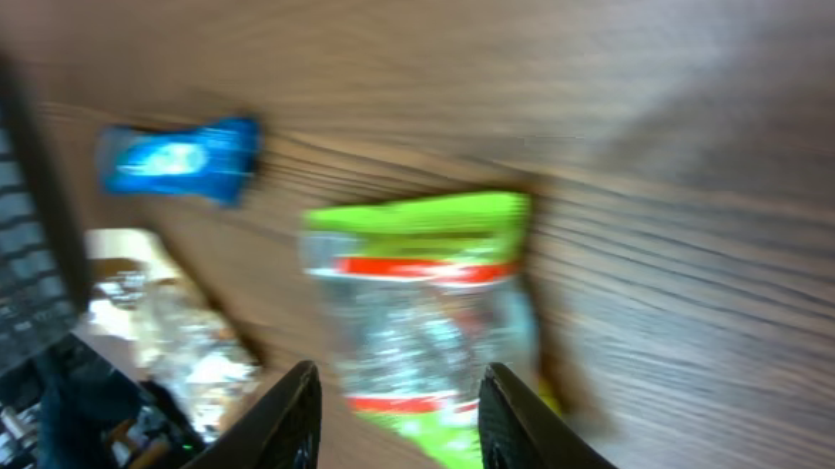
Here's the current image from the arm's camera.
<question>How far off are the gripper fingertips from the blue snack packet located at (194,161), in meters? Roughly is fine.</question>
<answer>roughly 0.24 m</answer>
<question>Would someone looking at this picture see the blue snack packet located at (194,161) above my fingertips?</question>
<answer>yes</answer>
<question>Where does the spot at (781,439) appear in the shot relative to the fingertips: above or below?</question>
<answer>below</answer>
